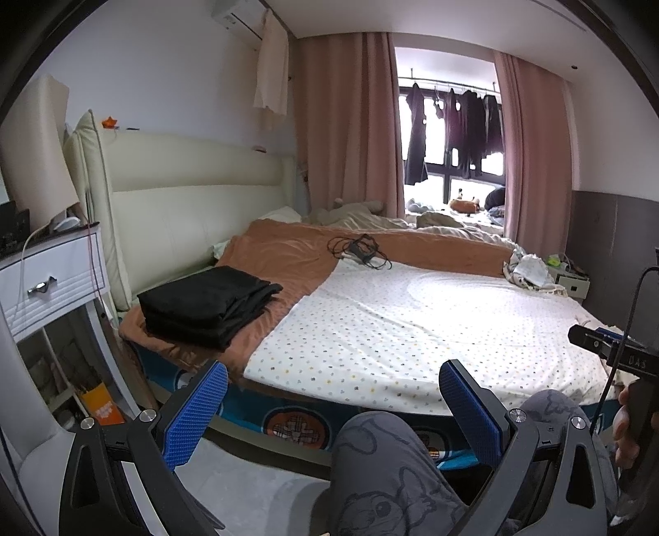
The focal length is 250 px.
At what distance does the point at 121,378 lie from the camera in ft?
1.578

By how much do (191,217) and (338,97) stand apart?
152.9cm

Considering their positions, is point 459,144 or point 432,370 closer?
point 432,370

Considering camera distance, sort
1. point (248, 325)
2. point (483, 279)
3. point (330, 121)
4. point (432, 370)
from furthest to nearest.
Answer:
1. point (330, 121)
2. point (483, 279)
3. point (248, 325)
4. point (432, 370)

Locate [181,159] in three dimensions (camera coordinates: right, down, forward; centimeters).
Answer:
(-64.4, -54.7, 86.2)

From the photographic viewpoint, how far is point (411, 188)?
7.935ft

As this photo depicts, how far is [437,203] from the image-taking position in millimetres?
2414

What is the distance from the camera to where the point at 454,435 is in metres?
0.388

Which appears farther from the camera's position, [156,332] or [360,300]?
[360,300]

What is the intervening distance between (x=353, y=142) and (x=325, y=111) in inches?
14.94

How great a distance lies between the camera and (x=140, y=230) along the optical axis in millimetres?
675

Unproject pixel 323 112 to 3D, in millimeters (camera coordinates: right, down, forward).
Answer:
(-50, -1404, 1705)

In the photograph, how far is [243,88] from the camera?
48.59 inches

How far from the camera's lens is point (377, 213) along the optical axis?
1.899 metres

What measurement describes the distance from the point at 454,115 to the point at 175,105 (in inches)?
89.52

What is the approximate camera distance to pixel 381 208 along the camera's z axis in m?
1.871

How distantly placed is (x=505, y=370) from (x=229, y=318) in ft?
1.987
